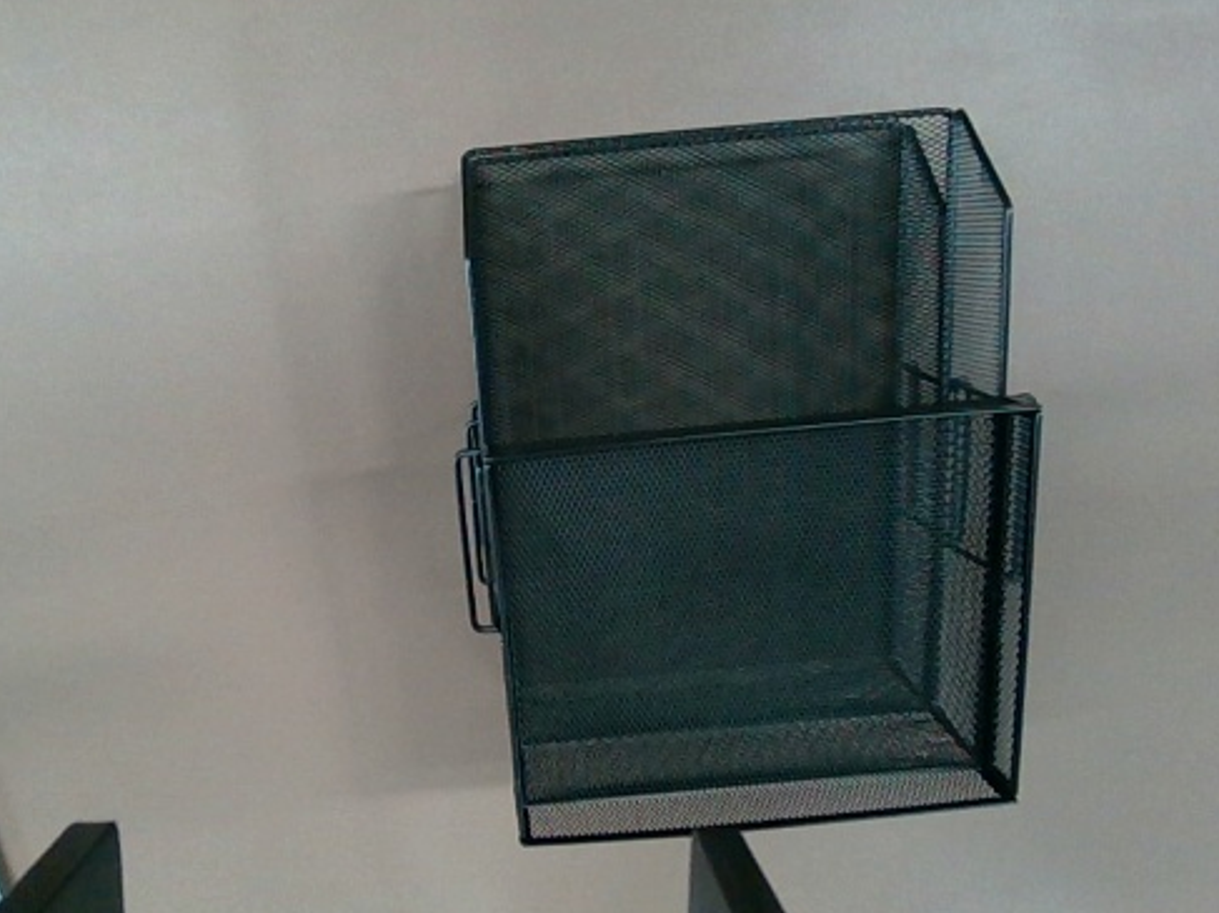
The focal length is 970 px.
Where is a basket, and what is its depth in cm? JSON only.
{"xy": [749, 459], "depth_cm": 57.8}
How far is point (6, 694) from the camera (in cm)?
62.2
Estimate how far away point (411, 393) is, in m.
0.572
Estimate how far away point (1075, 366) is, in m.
0.568
